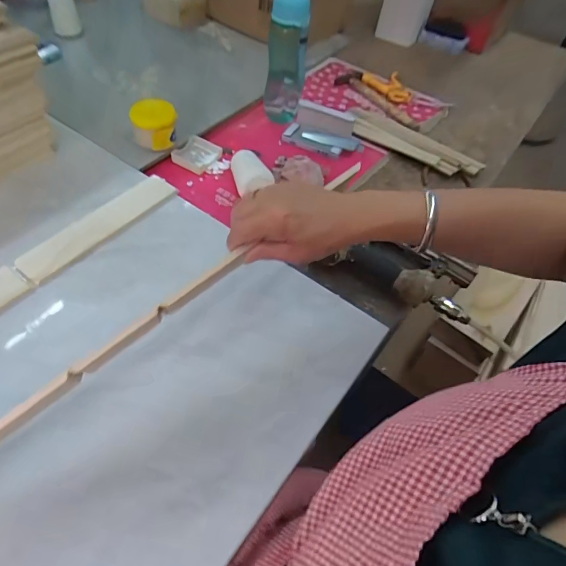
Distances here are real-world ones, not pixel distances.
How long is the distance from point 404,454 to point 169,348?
0.34 meters

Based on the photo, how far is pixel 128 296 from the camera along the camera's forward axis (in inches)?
21.73

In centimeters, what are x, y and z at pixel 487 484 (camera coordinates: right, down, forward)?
(9.5, 9.5, 19.6)

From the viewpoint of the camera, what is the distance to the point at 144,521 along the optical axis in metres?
0.39

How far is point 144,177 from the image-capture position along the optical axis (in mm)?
705

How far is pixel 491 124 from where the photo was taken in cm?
97.7

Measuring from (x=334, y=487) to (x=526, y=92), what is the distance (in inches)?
47.44

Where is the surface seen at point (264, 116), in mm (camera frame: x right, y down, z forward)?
(-43, -371, 911)

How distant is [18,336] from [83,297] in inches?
3.53

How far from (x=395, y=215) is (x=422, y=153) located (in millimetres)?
524

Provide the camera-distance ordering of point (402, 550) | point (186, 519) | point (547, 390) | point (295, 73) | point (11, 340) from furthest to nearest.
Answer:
1. point (295, 73)
2. point (11, 340)
3. point (186, 519)
4. point (547, 390)
5. point (402, 550)

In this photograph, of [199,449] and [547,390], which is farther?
[199,449]

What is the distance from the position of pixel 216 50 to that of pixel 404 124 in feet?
1.77

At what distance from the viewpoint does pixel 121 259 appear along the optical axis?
58.1 centimetres

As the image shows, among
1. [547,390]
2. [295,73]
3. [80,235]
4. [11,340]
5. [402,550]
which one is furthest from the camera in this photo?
[295,73]

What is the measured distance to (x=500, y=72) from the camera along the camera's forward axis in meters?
1.15

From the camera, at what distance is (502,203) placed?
39.0cm

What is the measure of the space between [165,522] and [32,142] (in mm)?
650

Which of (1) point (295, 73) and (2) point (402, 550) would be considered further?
(1) point (295, 73)

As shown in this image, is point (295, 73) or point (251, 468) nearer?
point (251, 468)

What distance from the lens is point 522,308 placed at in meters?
0.72

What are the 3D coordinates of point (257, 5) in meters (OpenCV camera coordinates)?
(-0.069, -0.734, 1.086)

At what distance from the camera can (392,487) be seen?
0.713 ft
